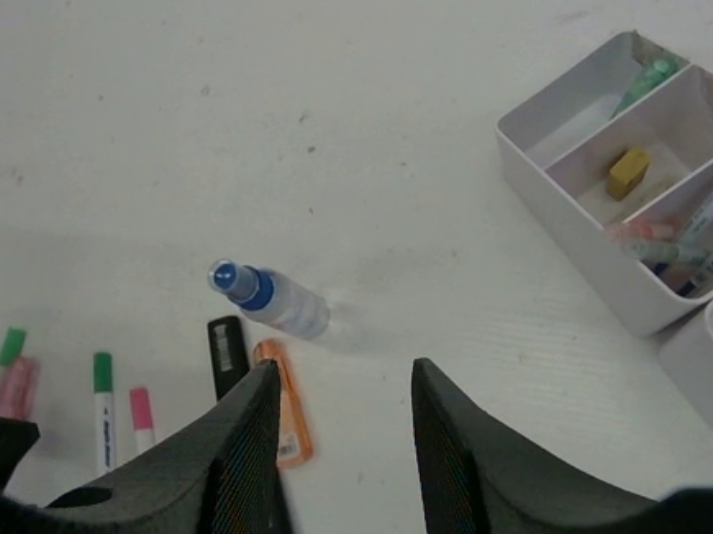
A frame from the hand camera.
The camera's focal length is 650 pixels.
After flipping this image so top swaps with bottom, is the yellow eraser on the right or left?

Right

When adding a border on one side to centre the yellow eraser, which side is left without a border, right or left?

Left

